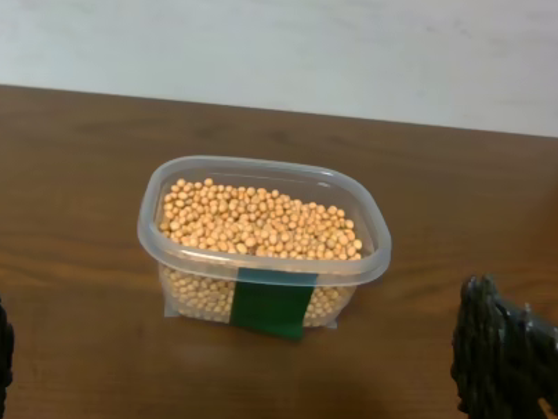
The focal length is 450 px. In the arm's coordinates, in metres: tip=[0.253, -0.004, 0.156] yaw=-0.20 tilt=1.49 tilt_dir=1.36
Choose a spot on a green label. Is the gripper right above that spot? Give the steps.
Green label: at (270, 306)
Where the gripper would land: below the picture
Error right in the picture ~ 0.039 m
Error up in the picture ~ 0.136 m
Picture right, in the arm's axes = (cos(yaw), sin(yaw)) = (cos(-0.20), sin(-0.20)) = (0.980, -0.199)
Picture up, in the arm's axes = (-sin(yaw), cos(yaw)) = (0.199, 0.980)
Move = error right * picture right + error up * picture up = 0.039 * (0.980, -0.199) + 0.136 * (0.199, 0.980) = (0.065, 0.126) m
Target = tip + move = (0.253, -0.004) + (0.065, 0.126) = (0.318, 0.122) m
Distance to move = sqrt(0.065**2 + 0.126**2) = 0.142 m
Lined up (within 0.02 m)? 0.142 >= 0.02, so no
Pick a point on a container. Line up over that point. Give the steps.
Container: at (207, 274)
Where the gripper would land: below the picture
Error right in the picture ~ -0.002 m
Error up in the picture ~ 0.130 m
Picture right, in the arm's axes = (cos(yaw), sin(yaw)) = (cos(-0.20), sin(-0.20)) = (0.980, -0.199)
Picture up, in the arm's axes = (-sin(yaw), cos(yaw)) = (0.199, 0.980)
Move = error right * picture right + error up * picture up = -0.002 * (0.980, -0.199) + 0.130 * (0.199, 0.980) = (0.024, 0.128) m
Target = tip + move = (0.253, -0.004) + (0.024, 0.128) = (0.277, 0.124) m
Distance to move = sqrt(0.024**2 + 0.128**2) = 0.130 m
Lined up to begin with (within 0.02 m)? 0.130 >= 0.02, so no
